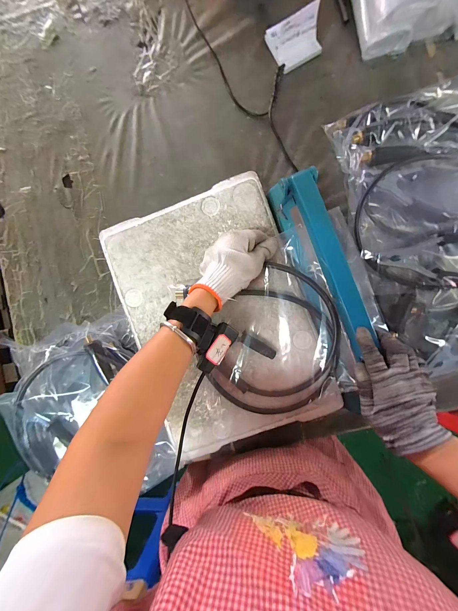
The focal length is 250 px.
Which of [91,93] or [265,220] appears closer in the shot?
[265,220]

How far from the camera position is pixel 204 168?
0.458 metres

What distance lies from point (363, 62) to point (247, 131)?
243 millimetres

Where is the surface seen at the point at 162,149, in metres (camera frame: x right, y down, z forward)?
(-0.126, -0.296, 0.466)

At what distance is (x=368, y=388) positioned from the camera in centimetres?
30.3

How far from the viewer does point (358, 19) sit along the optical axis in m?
0.426

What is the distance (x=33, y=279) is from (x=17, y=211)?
0.448 feet

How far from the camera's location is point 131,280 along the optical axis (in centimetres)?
40.8

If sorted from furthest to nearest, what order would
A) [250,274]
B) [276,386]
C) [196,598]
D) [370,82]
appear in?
1. [370,82]
2. [276,386]
3. [250,274]
4. [196,598]

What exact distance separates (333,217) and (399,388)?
0.242 meters

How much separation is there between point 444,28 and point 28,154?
0.781 meters

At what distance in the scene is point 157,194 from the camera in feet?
1.546

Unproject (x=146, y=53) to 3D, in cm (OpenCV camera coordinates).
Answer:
(-15.5, -47.5, 46.4)

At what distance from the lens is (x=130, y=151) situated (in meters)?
0.471

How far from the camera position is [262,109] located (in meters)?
0.452

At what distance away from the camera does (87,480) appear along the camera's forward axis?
208mm

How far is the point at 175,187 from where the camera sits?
46.7 centimetres

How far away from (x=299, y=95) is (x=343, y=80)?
85 mm

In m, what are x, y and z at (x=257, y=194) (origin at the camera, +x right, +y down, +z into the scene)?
(0.046, -0.178, 0.394)

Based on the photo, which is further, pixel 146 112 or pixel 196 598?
pixel 146 112

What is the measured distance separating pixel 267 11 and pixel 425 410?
0.694 metres

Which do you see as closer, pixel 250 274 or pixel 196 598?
pixel 196 598

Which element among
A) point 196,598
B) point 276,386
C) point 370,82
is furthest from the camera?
point 370,82
